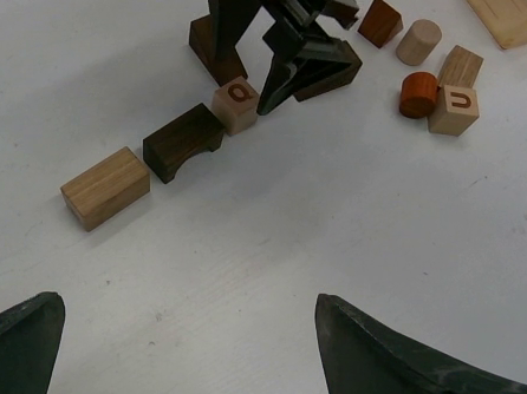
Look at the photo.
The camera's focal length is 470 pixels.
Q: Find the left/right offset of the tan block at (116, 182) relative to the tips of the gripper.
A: I need to move sideways to line up with the tan block at (116, 182), and the move is 5.9 cm left.
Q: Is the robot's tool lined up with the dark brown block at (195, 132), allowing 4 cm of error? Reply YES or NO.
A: NO
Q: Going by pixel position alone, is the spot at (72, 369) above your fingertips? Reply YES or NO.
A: NO.
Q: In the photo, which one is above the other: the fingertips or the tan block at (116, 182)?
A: The tan block at (116, 182) appears above the fingertips in the photo.
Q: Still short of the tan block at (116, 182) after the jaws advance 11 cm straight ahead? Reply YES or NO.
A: YES
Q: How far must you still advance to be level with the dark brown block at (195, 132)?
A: Measured along the approach axis, the fingertips are short of the dark brown block at (195, 132) by 21.8 cm.
